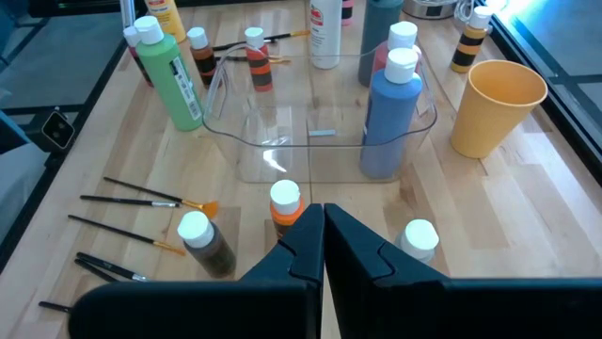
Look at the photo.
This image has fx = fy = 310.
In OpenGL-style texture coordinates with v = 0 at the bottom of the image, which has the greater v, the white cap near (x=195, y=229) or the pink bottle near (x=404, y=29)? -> the pink bottle
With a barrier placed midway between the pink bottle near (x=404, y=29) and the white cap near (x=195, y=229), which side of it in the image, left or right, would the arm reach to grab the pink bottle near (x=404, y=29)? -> right
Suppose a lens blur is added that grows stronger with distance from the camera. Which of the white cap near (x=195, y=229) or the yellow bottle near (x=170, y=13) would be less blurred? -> the white cap
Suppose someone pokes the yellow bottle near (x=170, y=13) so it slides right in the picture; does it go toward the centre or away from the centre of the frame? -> toward the centre
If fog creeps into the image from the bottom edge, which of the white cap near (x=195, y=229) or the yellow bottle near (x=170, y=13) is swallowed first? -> the white cap
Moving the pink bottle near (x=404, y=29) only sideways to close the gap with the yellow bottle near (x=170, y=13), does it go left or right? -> left
